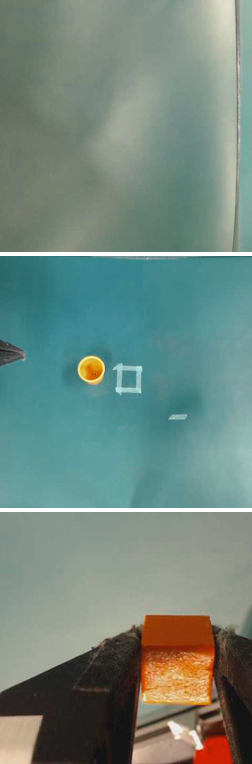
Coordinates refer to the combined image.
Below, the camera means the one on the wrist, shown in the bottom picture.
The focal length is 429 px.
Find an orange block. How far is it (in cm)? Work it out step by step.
Location: (178, 668)
Opposite edges: (177, 704), (178, 615)
Apparent span = √((178 − 177)² + (704 − 615)²) = 89 px
Actual span ≈ 2.9 cm
Depth = focal length × actual span / apparent span = 429 × 2.9 / 89 = 14.0 cm
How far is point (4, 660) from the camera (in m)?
0.427
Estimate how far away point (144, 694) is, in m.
0.137
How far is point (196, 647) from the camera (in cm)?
12.9
